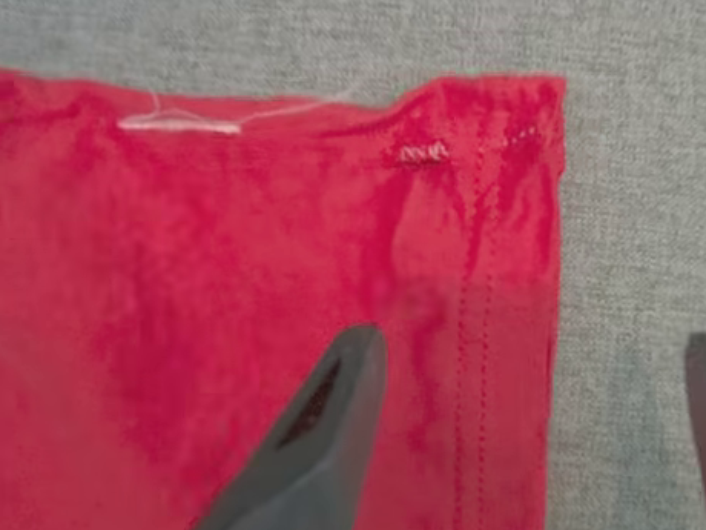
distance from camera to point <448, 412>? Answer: Estimated at 5.9 inches.
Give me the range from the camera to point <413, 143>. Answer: Around 6.1 inches.
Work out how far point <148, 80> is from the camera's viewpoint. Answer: The camera is 6.6 inches from point <148, 80>.
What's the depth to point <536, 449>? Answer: It's roughly 5.8 inches from the lens.
